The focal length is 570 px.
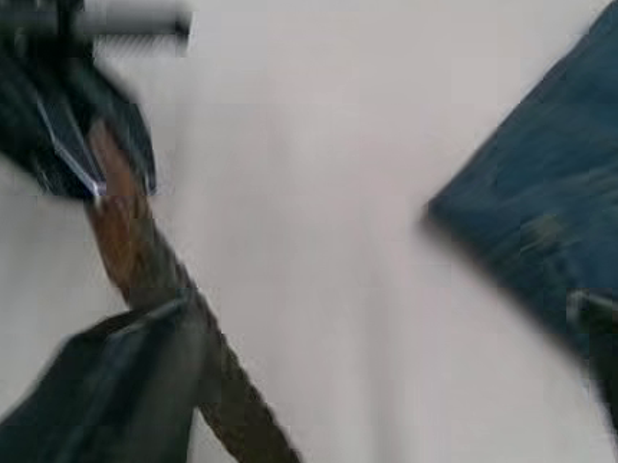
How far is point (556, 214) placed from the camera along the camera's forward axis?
24.6cm

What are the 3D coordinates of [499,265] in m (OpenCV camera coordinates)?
(0.083, 0.015, 0.241)

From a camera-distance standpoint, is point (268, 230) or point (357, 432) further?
point (268, 230)

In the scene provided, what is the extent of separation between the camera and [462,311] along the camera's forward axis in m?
0.238

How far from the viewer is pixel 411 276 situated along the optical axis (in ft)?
0.831

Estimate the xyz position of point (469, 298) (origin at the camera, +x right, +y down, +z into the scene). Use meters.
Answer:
(0.070, 0.029, 0.242)

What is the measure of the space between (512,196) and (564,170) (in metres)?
0.031

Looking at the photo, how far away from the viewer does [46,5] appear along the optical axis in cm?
18.7

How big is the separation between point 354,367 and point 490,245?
8.2cm

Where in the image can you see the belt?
(230, 393)

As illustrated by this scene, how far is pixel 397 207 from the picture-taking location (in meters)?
0.280

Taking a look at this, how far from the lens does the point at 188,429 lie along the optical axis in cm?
8.8

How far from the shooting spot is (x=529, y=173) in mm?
269

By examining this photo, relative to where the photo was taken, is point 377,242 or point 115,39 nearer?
point 115,39

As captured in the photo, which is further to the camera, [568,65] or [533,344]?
[568,65]

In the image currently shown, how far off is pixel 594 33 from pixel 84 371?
35.6cm

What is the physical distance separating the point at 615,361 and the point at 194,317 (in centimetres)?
6.9

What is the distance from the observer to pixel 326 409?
21.8cm
